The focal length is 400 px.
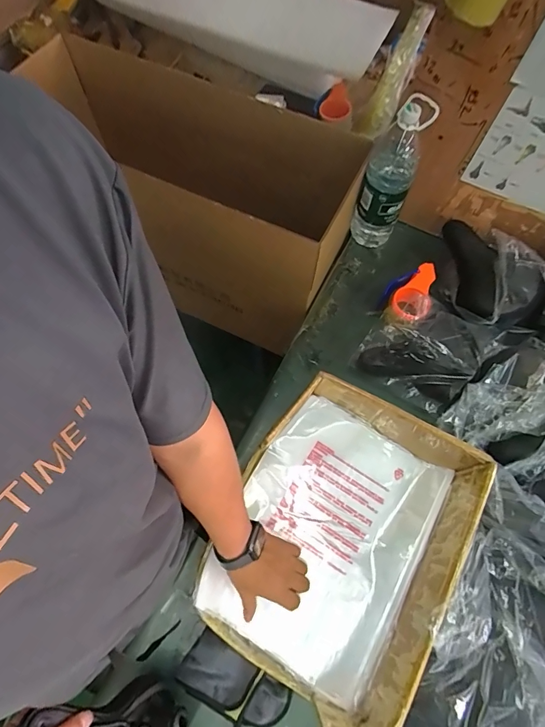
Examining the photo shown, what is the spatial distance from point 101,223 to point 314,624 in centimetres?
65.6

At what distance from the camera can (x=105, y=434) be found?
0.247 meters

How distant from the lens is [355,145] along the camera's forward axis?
80.9 cm

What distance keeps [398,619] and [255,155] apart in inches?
39.83

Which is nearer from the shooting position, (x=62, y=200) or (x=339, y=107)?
(x=62, y=200)

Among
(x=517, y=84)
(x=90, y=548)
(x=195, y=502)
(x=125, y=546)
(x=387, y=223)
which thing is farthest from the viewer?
(x=387, y=223)

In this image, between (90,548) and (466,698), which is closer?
(90,548)

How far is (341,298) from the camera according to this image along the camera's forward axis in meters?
0.919

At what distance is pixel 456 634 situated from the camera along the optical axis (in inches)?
19.62

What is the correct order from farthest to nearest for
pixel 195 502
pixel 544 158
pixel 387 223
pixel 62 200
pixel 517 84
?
pixel 387 223, pixel 544 158, pixel 517 84, pixel 195 502, pixel 62 200

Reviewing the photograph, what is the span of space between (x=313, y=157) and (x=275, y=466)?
2.225 feet

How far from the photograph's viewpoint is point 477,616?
1.627 feet

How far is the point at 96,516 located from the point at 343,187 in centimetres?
83.3

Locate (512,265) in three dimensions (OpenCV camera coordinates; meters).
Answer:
(0.476, -0.194, 0.796)

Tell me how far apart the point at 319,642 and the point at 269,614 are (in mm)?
87

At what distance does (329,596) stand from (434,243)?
78.0 cm

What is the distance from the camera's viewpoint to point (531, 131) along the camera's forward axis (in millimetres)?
645

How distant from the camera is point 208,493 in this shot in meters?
0.459

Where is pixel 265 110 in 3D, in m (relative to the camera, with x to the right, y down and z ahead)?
(-0.016, -0.564, 0.895)

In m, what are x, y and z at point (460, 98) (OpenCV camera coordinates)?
(0.309, -0.435, 0.660)

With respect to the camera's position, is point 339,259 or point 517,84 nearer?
point 517,84

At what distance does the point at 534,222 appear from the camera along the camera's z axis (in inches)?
30.91

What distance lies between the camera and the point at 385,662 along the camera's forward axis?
0.564 meters
